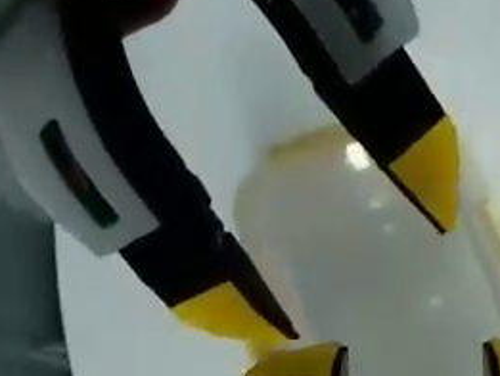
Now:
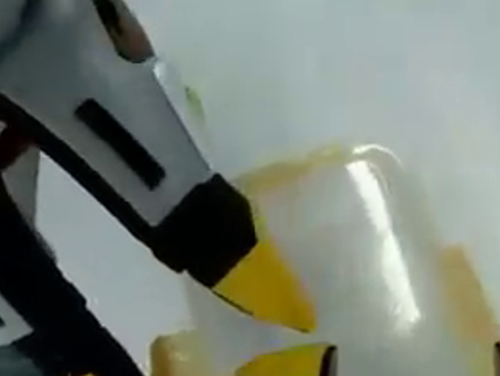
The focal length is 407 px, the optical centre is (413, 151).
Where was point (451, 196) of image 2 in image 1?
[476, 170]
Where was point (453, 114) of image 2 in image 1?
[474, 93]
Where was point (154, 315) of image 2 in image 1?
hidden
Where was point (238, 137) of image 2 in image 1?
[262, 117]
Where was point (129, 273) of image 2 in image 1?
hidden
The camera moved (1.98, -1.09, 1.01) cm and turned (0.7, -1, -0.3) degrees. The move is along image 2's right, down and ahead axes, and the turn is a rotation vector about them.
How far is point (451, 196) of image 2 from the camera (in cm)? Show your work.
Match in image 1: (476, 170)
Lens distortion: small
Corrected for the turn = (476, 170) rotated by (-0.7, 1, 0.3) degrees = (483, 175)
Disparity in x = 483 - 451 = 32 px
Pixels from centre = 483 - 413 = 70 px
Depth = (focal length × move right - pixels from centre × move ahead) / disparity = (407 × 1.98 - 70 × 1.01) / 32 = (805.86 - 70.7) / 32 = 735.16 / 32 = 23.0 cm
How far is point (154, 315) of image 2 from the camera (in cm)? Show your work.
Match in image 1: hidden, so can't triangulate
Estimated depth ≈ 20.8 cm
